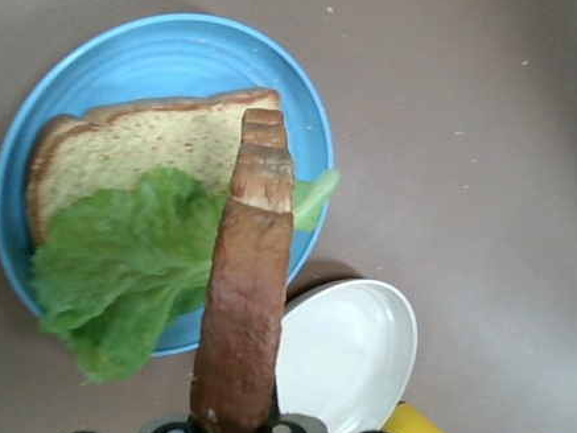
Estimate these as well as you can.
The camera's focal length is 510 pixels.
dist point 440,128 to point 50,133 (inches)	12
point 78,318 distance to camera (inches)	9
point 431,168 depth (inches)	17
